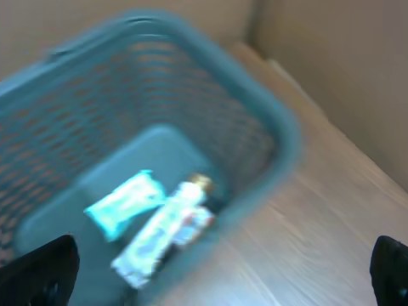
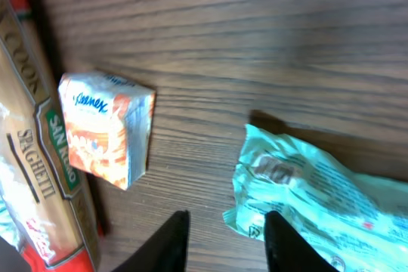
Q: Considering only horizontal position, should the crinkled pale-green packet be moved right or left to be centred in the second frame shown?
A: left
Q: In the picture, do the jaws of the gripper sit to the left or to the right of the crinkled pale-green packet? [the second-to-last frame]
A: right
